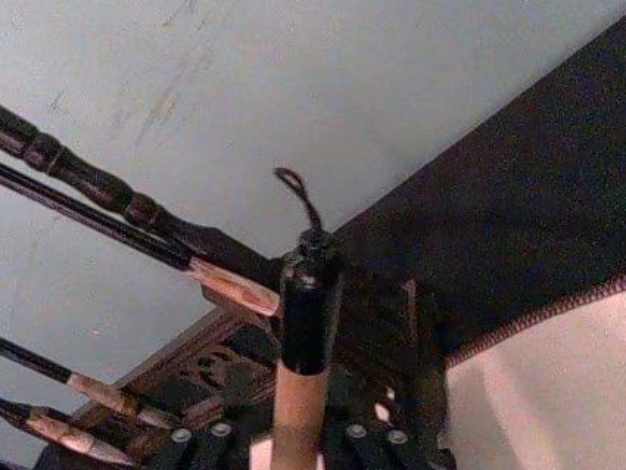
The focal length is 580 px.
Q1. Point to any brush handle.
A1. (305,301)

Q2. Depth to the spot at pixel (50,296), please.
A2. About 568 millimeters

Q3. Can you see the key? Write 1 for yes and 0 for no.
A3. 0

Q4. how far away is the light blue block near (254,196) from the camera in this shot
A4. This photo doesn't show any light blue block.

